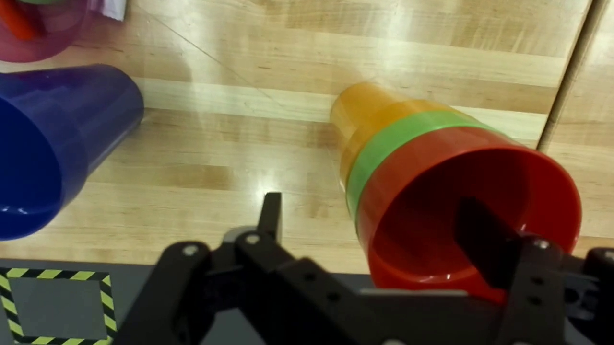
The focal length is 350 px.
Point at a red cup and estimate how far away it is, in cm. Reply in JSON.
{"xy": [516, 182], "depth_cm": 17.0}
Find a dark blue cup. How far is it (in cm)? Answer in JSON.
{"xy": [71, 108], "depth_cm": 20.3}
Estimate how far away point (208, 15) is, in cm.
28.8
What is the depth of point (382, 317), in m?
0.09
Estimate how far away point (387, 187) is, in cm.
14.0
